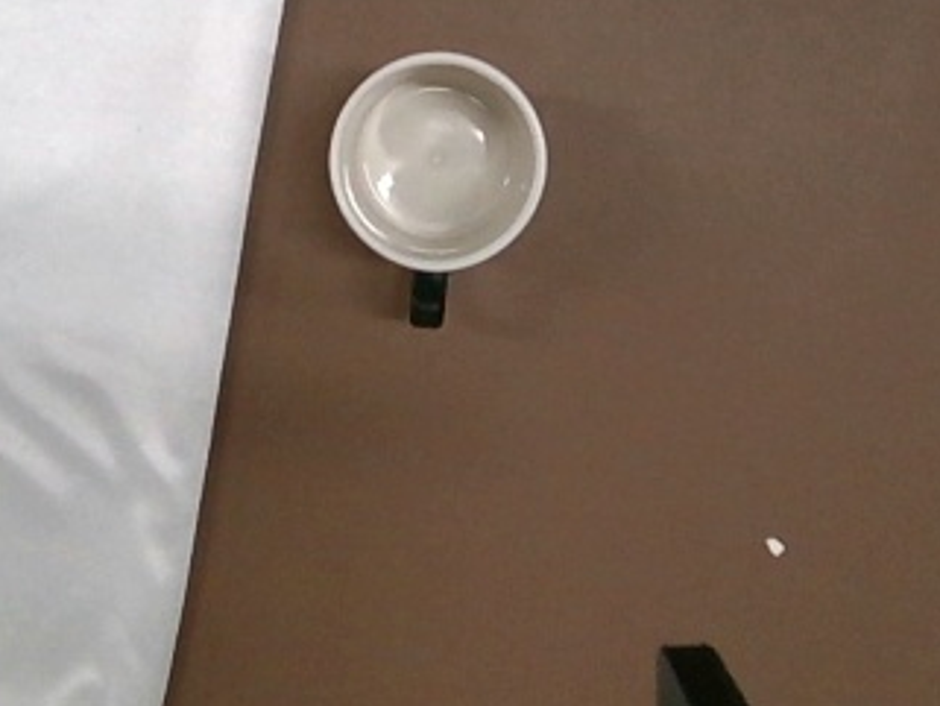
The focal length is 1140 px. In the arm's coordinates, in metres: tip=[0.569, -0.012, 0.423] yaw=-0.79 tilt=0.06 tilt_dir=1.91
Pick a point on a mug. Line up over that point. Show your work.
Mug: at (437, 159)
Spot straight below the gripper: (416, 297)
Gap right in the picture: about 0.012 m
Gap up in the picture: about 0.069 m
Picture right, in the arm's axes = (cos(yaw), sin(yaw)) = (cos(-0.79), sin(-0.79)) = (0.704, -0.710)
Picture up, in the arm's axes = (-sin(yaw), cos(yaw)) = (0.710, 0.704)
Move = gap right * picture right + gap up * picture up = 0.012 * (0.704, -0.710) + 0.069 * (0.710, 0.704) = (0.057, 0.040) m
New position = tip + move = (0.569, -0.012) + (0.057, 0.040) = (0.626, 0.028) m
Distance to move = sqrt(0.057^2 + 0.040^2) = 0.070 m
Already lined up (within 0.02 m)? 0.070 >= 0.02, so no
